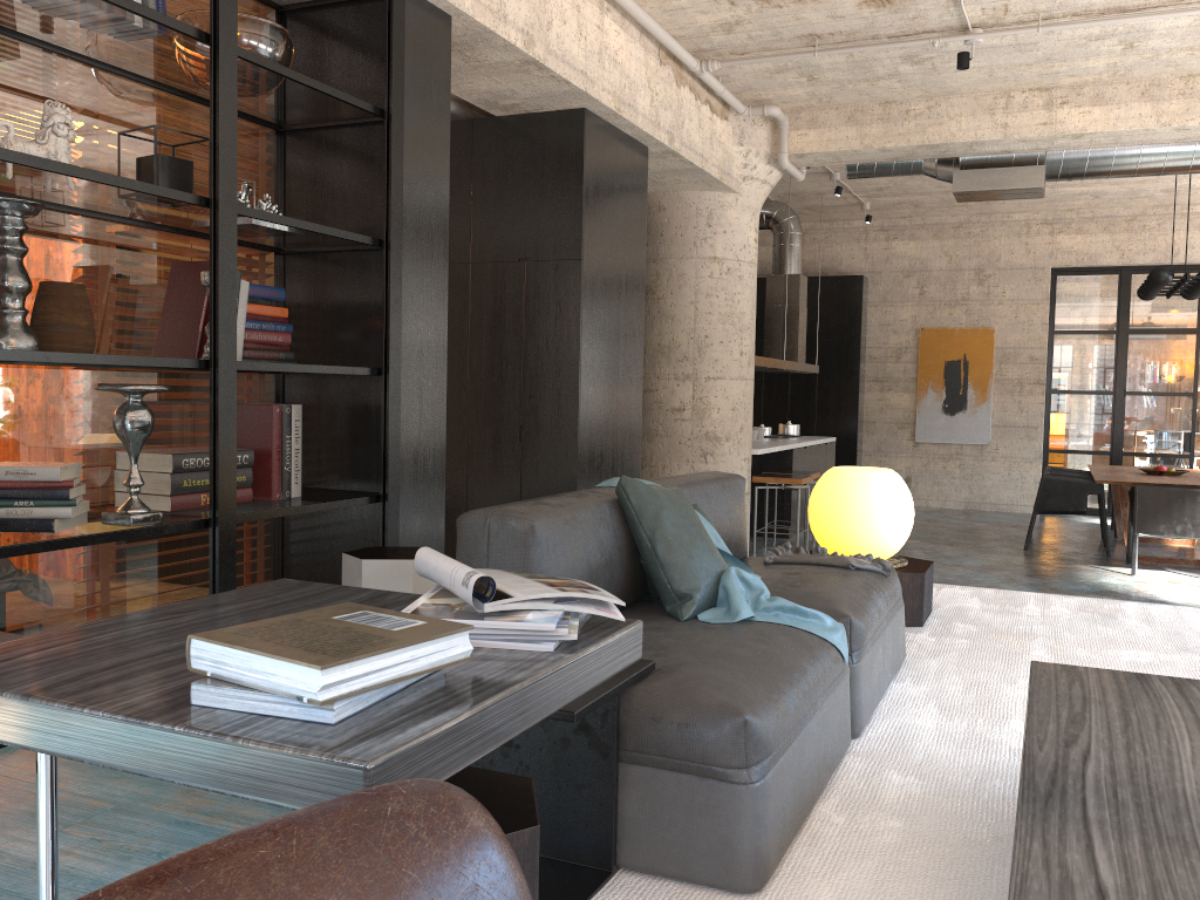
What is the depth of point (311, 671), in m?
1.344
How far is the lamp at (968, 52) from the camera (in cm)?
629.1
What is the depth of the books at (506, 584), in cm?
183.0
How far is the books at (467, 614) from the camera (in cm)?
175.7
